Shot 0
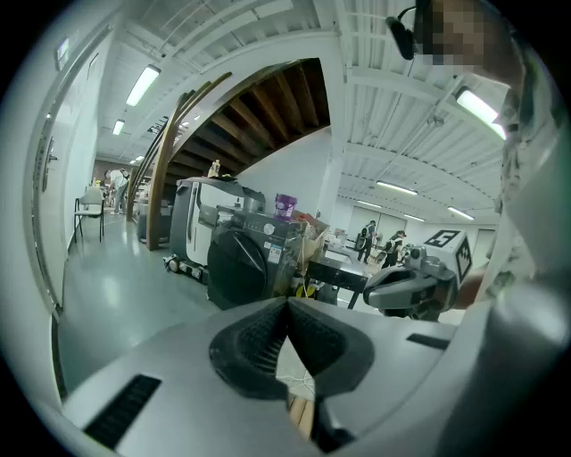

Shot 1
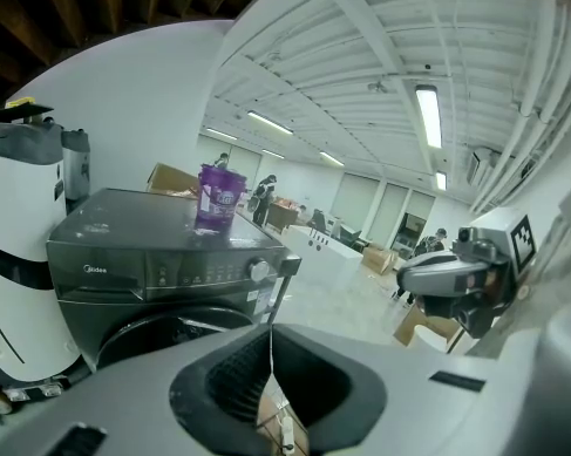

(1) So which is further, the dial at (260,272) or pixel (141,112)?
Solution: pixel (141,112)
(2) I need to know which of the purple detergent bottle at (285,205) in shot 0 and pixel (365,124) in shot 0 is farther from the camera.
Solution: pixel (365,124) in shot 0
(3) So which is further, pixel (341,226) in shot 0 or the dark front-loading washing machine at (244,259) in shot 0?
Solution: pixel (341,226) in shot 0
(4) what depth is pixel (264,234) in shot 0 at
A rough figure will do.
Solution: 0.8 metres
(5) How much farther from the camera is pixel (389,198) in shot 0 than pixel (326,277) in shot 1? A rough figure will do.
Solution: 1.5 metres
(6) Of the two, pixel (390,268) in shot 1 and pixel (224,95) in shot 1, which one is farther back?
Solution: pixel (390,268) in shot 1
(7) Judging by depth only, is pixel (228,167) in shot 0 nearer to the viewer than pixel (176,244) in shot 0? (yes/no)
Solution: no
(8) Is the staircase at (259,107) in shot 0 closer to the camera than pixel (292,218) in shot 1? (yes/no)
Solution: yes
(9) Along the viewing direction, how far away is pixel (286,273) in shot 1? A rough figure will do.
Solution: 1.4 metres
